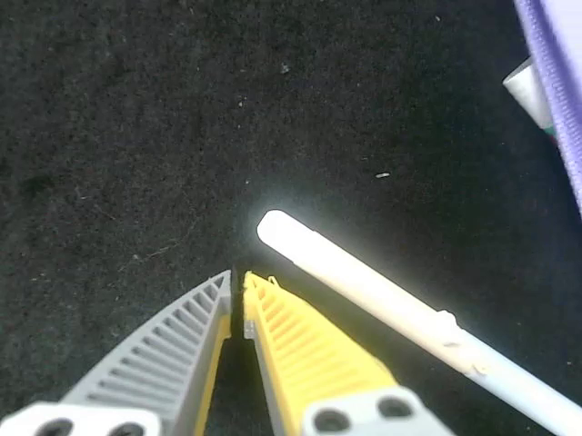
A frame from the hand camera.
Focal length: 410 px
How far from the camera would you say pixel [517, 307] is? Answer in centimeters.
About 14.4 centimeters.
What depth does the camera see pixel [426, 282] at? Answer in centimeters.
About 14.3 centimeters.
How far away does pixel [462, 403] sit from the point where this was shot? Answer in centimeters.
About 14.1 centimeters.
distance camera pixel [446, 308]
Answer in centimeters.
About 14.3 centimeters.
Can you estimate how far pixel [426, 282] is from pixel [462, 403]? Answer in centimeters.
About 4.3 centimeters.
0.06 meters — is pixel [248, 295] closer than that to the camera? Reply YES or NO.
NO.
